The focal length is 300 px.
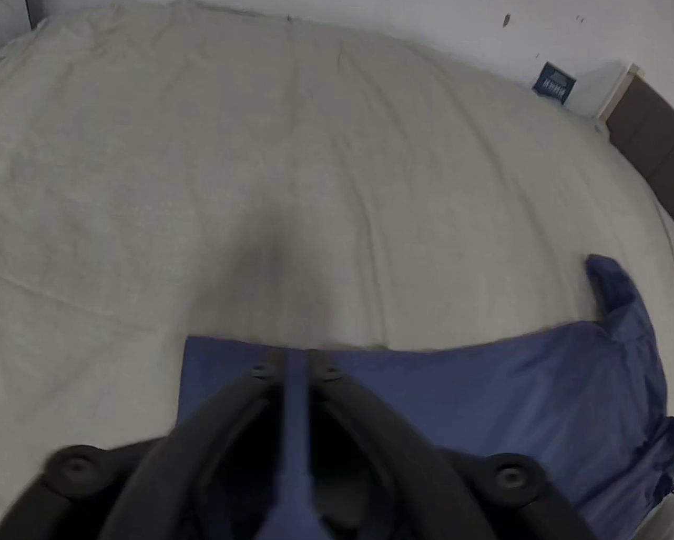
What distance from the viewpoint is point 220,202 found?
0.772ft

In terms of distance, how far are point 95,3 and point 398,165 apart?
1139 millimetres

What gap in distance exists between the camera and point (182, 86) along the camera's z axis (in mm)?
303

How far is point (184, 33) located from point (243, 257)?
51.2cm

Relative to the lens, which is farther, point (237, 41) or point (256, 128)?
point (237, 41)

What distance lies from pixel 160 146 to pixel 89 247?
129 mm

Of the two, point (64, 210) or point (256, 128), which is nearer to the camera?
point (64, 210)

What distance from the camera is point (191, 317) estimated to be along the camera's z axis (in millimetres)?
189

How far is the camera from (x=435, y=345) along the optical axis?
0.23 metres

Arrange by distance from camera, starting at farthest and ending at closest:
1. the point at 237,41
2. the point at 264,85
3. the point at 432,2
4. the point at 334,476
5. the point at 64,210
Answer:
1. the point at 432,2
2. the point at 237,41
3. the point at 264,85
4. the point at 64,210
5. the point at 334,476

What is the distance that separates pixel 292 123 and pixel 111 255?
0.777ft

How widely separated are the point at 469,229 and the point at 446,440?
204 mm

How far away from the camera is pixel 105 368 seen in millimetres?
154

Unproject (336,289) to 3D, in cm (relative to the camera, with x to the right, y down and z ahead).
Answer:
(0.0, 1.5, 22.7)

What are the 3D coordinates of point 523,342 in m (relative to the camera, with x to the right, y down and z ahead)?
(0.176, 0.074, 0.249)

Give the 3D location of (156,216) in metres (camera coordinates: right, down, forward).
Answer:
(-0.147, -0.040, 0.213)

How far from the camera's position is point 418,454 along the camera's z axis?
0.06m

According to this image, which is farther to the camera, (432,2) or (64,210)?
(432,2)

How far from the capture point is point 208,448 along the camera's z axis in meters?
0.06

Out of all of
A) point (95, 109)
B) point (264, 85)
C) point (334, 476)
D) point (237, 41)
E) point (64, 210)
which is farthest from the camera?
point (237, 41)

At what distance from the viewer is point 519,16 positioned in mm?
588

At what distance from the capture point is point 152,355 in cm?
16.9

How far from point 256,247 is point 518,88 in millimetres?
944
